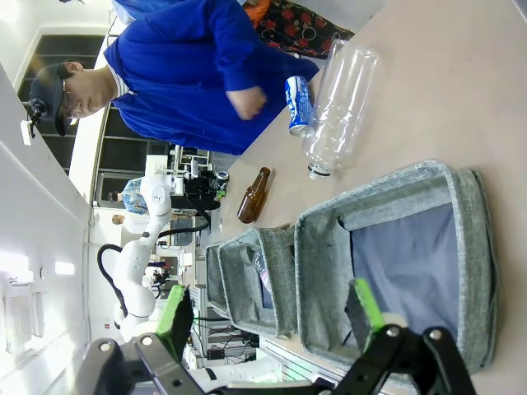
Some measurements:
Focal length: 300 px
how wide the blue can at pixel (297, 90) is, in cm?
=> 4.4
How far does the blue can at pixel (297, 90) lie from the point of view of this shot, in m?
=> 0.584
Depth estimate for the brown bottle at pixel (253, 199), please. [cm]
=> 81.2
